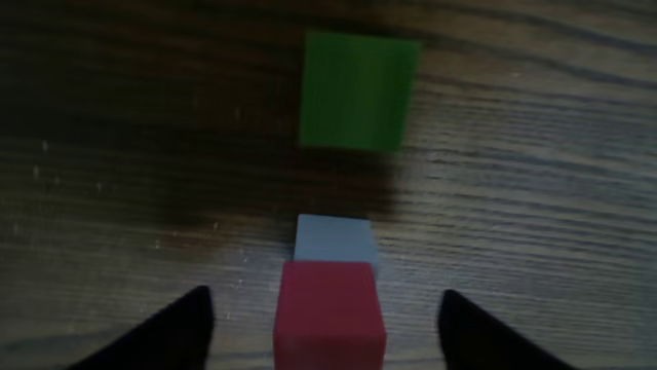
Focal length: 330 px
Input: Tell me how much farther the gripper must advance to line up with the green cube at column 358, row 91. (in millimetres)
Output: About 10 millimetres.
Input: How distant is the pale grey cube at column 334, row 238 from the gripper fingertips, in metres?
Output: About 0.02 metres.
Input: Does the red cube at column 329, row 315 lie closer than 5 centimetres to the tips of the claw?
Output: Yes.
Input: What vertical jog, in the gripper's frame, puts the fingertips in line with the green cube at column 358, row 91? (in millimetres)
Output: 60 millimetres up.
